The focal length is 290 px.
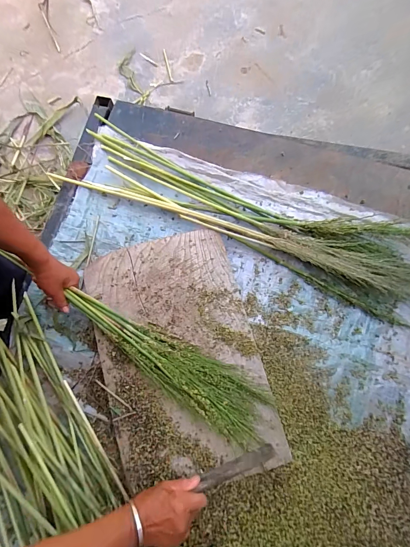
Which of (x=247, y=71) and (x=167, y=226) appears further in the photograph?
(x=247, y=71)

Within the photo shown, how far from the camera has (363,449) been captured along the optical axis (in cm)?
56.3

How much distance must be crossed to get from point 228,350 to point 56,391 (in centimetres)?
34.9

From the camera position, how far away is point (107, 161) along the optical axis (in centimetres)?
70.6

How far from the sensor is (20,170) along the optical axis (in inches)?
50.71

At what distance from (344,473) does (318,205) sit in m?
0.57

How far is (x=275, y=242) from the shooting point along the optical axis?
0.63m

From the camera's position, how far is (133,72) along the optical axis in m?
1.43

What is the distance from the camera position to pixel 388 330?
634 mm

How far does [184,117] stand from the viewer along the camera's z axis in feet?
2.44

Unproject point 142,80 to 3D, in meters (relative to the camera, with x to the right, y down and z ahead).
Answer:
(-0.298, -0.908, 1.444)

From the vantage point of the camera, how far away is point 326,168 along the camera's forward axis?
2.384 ft

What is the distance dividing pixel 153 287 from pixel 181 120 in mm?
429

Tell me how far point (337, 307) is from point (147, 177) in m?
0.52

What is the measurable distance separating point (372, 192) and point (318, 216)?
0.14m

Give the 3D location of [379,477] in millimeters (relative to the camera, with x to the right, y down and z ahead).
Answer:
(337, 393, 546)

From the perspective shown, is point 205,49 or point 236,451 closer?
point 236,451

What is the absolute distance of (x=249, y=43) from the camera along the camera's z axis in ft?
5.03

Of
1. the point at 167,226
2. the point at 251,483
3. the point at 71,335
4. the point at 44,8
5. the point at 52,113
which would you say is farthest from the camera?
the point at 44,8

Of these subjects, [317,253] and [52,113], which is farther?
[52,113]

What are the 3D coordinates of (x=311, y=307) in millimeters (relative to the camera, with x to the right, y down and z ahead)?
(236, 76, 649)

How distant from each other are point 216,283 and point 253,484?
383mm

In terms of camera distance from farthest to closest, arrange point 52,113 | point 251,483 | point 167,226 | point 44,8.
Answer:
point 44,8 > point 52,113 > point 167,226 > point 251,483
